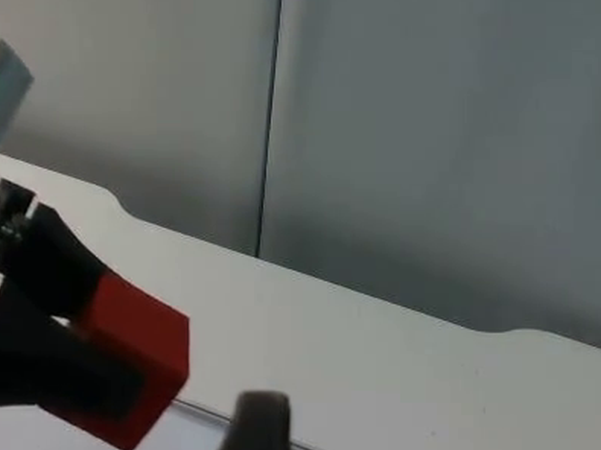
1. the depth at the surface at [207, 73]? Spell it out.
thirty-three inches
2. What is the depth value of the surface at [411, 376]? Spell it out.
twenty-nine inches
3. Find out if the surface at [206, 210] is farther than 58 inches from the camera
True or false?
false
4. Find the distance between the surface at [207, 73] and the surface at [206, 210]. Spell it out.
six inches
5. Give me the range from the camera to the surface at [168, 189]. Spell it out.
thirty-six inches
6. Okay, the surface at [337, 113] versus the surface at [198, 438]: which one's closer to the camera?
the surface at [198, 438]
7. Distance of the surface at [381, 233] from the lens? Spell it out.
thirty-three inches
